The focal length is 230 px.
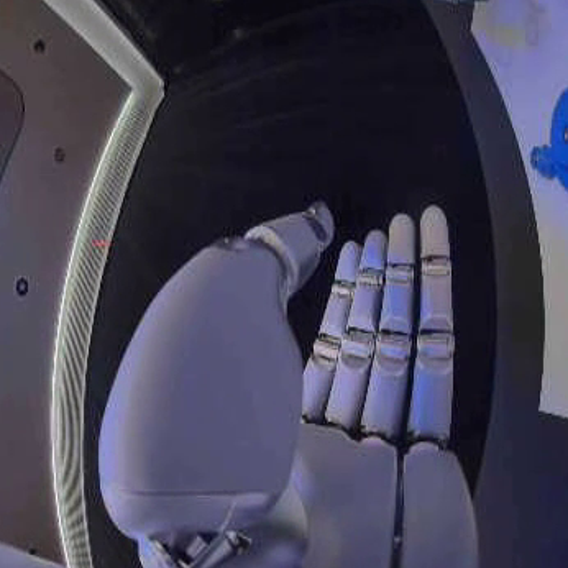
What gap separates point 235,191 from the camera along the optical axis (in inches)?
27.76

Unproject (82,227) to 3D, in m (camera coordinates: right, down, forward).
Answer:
(-1.108, -0.261, 0.908)

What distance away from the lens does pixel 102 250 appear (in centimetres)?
98.8

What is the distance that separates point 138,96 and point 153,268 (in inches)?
44.68

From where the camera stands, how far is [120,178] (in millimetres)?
1062

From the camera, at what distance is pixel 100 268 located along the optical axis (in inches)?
38.47

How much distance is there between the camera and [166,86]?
1274mm

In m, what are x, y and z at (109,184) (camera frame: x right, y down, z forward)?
(-1.021, -0.476, 1.013)

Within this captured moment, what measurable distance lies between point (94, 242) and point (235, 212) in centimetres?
93.9

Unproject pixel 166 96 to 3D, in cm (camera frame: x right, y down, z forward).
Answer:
(-82.3, -107.7, 123.5)

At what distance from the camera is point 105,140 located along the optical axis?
0.98m

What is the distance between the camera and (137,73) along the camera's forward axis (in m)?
1.08

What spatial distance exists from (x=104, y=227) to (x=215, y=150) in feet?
2.58

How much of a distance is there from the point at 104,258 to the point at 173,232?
2.006ft

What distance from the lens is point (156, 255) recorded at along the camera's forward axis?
2.631 feet

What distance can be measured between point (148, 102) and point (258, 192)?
1.26 m

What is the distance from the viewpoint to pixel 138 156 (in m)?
1.15

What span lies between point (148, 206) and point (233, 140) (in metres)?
0.50
